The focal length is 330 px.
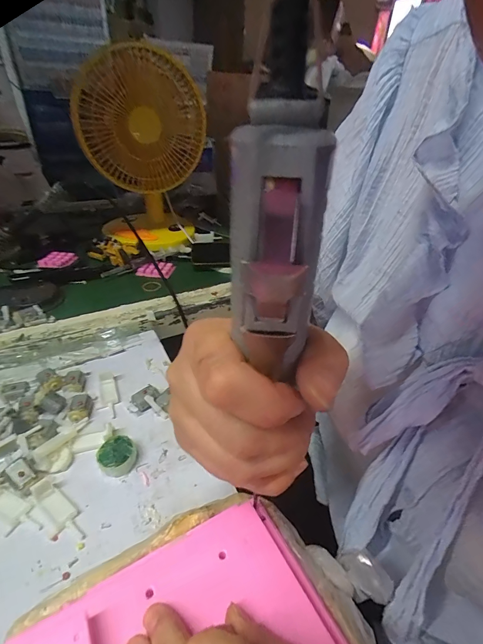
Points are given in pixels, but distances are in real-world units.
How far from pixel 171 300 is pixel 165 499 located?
0.964 feet

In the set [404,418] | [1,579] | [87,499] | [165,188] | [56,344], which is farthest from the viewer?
[165,188]

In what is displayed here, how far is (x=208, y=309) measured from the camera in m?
0.516

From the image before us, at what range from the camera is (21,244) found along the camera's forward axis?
627 millimetres

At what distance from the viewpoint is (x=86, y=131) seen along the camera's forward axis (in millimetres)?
536

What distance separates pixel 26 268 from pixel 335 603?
25.16 inches

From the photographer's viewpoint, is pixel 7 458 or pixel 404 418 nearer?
pixel 404 418

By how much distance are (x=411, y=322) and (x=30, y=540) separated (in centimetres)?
31.7

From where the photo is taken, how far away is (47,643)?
168 mm

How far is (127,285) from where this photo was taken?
57.9cm

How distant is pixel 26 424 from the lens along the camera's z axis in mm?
324

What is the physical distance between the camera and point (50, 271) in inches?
22.59

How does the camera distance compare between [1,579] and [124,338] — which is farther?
[124,338]

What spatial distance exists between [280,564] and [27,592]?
177mm

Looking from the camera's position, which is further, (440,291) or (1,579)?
(1,579)

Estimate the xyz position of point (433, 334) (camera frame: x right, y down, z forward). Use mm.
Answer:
(109, 7, 188)

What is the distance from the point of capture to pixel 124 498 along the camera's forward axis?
0.283m

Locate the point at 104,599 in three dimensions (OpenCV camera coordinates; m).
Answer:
(-0.076, 0.155, 0.185)

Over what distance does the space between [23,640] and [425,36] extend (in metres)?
0.405

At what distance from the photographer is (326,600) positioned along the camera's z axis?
0.204m

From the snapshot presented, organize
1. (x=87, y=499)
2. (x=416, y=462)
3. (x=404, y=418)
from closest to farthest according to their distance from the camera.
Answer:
(x=404, y=418) → (x=416, y=462) → (x=87, y=499)

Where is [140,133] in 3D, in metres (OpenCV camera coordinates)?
(-0.172, -0.323, 0.568)

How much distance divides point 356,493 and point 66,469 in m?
0.249
